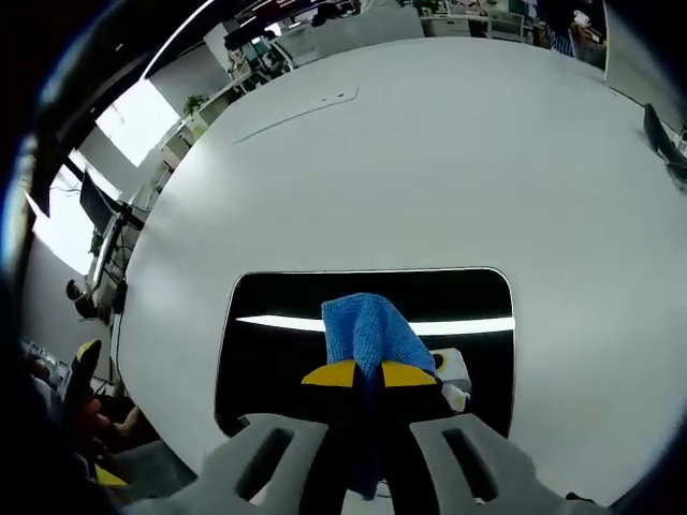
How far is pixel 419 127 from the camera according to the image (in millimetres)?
213

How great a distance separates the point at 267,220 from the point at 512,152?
25.7cm

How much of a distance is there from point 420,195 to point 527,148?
14.1cm

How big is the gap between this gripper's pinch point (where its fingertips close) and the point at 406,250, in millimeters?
73

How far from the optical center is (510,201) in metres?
0.144

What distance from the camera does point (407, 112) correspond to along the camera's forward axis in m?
0.233

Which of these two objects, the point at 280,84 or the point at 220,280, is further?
the point at 280,84

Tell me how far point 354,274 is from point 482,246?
0.092m

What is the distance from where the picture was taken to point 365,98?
0.281m

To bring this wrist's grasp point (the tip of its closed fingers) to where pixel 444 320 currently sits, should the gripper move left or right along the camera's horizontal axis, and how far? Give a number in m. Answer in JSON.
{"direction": "right", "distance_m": 0.042}

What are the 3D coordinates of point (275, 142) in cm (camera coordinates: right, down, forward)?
(-12.0, -18.2, 29.4)

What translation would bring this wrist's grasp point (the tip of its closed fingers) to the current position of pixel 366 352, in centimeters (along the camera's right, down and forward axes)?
(-0.6, -1.3, -2.8)

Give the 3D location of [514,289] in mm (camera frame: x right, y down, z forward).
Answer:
(103, 18, 118)

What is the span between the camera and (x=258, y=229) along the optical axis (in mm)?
214

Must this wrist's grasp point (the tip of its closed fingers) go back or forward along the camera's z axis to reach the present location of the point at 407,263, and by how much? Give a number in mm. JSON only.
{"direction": "forward", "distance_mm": 22}

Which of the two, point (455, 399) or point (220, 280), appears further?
point (220, 280)

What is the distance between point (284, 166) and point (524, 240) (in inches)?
10.25

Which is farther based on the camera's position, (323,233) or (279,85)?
(279,85)

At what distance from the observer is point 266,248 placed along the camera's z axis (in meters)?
0.197

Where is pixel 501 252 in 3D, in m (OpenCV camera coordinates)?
(0.101, -0.006, 0.131)

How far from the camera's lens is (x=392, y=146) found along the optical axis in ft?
0.684

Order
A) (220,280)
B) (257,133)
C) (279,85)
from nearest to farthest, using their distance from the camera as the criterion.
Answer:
(220,280) → (257,133) → (279,85)

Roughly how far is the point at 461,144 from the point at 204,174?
440 millimetres

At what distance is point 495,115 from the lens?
0.629ft

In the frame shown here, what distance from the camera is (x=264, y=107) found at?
0.417m

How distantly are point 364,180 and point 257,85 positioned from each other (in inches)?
169.30

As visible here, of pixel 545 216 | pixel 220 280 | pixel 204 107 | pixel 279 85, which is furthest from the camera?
pixel 204 107
